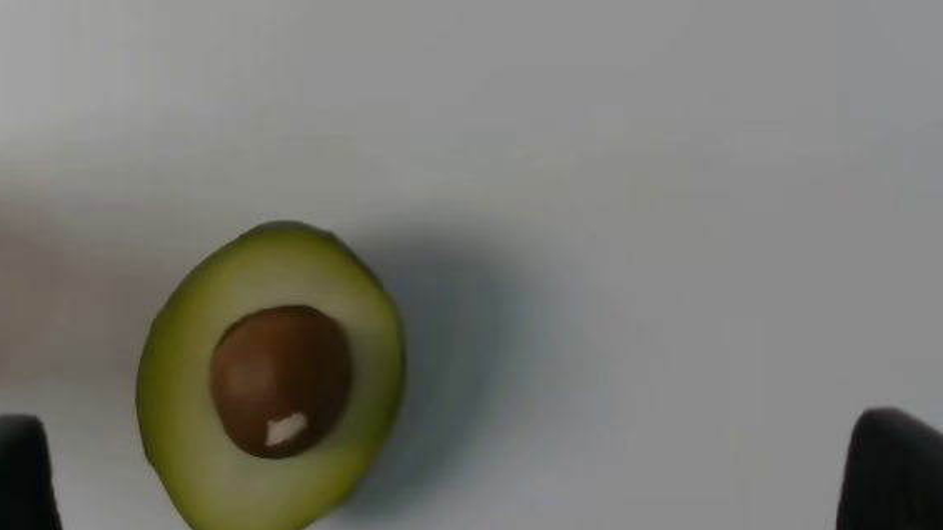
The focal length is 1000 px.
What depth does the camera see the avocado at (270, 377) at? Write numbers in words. twenty-four centimetres
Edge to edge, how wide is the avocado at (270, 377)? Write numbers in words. seven centimetres
